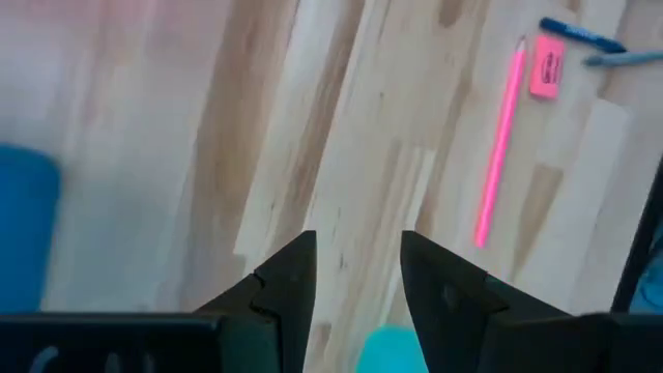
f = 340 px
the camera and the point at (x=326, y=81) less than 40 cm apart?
Yep.
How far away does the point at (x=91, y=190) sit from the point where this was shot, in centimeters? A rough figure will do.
About 22 cm.
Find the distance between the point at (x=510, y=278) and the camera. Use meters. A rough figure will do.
About 0.30 m.
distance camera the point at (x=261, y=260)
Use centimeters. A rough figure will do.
About 25 cm.
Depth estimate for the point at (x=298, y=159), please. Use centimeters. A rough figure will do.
About 25 cm.
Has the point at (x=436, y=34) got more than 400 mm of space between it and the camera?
Nope.
